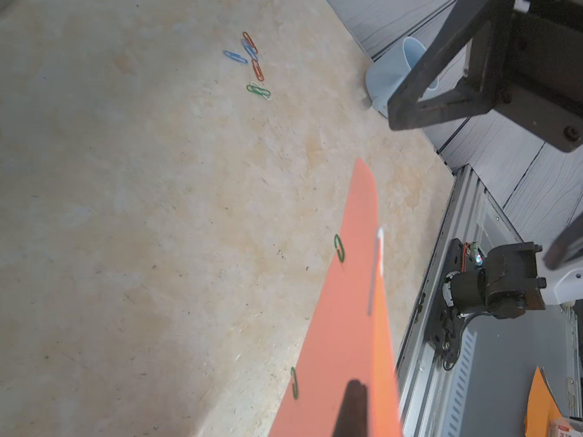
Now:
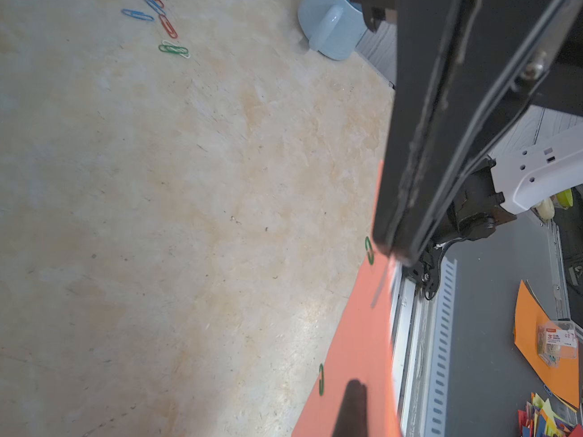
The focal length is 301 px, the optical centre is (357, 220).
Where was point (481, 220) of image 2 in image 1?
[513, 298]
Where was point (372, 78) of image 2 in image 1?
[420, 141]
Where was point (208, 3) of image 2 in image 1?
[293, 54]
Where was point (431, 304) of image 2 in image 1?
[448, 375]
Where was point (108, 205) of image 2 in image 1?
[176, 220]
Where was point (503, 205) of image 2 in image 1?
[543, 291]
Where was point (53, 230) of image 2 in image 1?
[126, 236]
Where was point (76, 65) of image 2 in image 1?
[178, 91]
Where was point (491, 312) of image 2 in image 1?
[504, 396]
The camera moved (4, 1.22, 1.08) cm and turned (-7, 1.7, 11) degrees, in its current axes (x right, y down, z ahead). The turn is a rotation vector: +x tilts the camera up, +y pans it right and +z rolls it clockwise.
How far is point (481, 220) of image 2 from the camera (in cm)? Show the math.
Same point in image 1: (513, 298)
Lens distortion: small, but non-square pixels can throw off triangulation
Depth ~ 40.7 cm
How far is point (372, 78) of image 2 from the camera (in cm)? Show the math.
Same point in image 1: (420, 141)
Lens distortion: small, but non-square pixels can throw off triangulation
Depth ~ 55.1 cm
